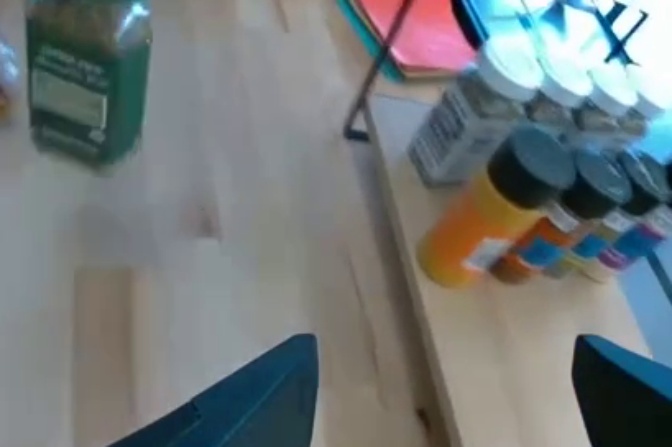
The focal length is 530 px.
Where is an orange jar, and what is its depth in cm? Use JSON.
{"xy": [497, 207], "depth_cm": 29.8}
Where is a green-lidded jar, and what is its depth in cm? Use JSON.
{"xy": [87, 2], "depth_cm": 22.5}
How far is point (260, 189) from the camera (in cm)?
39.1
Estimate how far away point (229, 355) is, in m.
0.318
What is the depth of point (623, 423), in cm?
8.6
